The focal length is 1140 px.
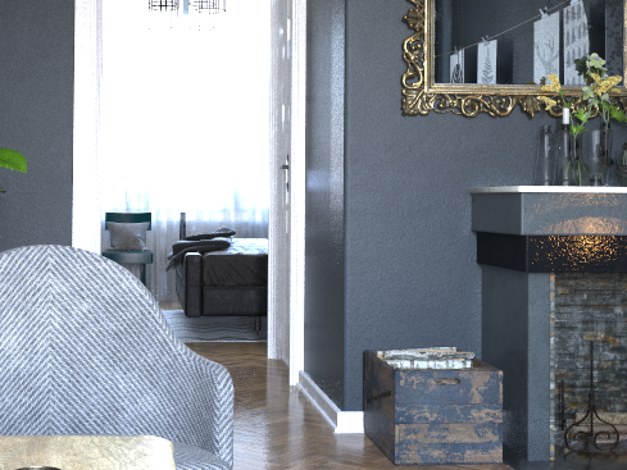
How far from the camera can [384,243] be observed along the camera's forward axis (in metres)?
4.57

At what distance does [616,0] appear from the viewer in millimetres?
4662

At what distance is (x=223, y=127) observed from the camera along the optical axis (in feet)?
33.2

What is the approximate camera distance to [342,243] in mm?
4568

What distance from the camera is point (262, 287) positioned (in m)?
7.41

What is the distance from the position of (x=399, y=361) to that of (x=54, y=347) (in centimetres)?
195

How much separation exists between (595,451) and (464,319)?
71 cm

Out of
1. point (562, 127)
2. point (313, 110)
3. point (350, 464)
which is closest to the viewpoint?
point (350, 464)

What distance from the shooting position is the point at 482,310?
15.2ft

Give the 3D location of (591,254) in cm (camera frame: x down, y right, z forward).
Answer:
(6, 97, 408)

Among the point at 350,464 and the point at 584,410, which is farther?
the point at 584,410

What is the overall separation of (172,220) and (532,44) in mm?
5878

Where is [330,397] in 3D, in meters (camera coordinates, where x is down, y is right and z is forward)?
(0.69, 0.07, 4.87)

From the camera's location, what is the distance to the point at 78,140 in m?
5.45

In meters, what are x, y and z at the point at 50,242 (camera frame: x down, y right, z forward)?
(0.04, -1.28, 5.49)

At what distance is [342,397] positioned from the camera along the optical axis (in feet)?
15.0

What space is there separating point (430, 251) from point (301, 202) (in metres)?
1.18

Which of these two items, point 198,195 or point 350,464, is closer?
point 350,464

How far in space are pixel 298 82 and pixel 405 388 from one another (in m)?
2.10

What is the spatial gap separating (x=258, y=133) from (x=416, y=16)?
225 inches

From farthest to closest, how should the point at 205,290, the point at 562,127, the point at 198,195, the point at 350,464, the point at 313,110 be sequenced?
the point at 198,195, the point at 205,290, the point at 313,110, the point at 562,127, the point at 350,464

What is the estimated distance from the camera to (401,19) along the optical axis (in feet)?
14.9

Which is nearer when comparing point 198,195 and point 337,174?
point 337,174
